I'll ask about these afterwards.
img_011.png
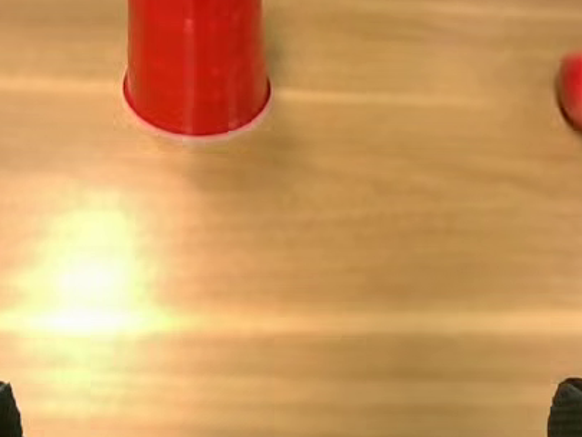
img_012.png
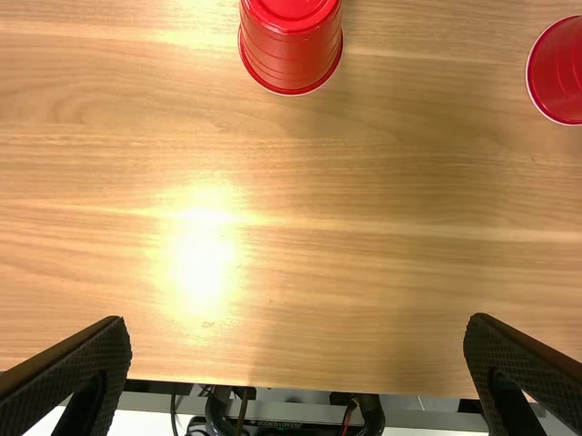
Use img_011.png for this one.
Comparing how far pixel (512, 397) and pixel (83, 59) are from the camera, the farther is pixel (83, 59).
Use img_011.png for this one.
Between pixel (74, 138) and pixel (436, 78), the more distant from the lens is pixel (436, 78).
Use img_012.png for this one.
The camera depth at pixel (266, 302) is 35.9 cm.
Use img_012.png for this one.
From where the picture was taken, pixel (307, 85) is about 32.1 cm away.
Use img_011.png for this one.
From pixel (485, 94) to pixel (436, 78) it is 3.5 cm.
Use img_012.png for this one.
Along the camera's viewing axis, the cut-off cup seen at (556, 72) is 30.3 cm out.
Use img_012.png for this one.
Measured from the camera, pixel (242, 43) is 31.6 cm away.
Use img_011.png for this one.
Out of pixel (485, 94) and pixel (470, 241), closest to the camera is pixel (470, 241).
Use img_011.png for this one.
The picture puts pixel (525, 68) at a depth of 41.6 cm.
